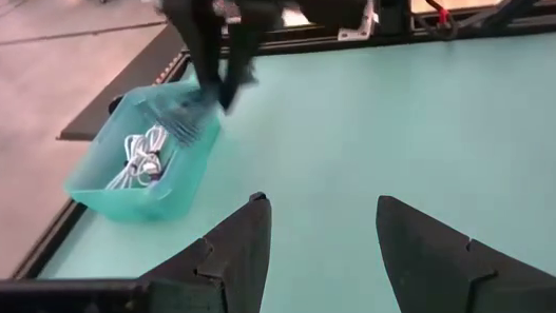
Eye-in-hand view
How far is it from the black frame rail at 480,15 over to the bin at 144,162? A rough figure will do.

Somewhere around 50 cm.

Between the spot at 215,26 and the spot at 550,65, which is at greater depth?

The spot at 550,65, by depth.

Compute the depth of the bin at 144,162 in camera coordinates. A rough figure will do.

About 44 cm from the camera.

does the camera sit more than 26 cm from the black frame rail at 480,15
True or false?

True.

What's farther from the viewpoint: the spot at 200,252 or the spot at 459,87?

It would be the spot at 459,87.

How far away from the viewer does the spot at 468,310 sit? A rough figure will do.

That's 6 cm.

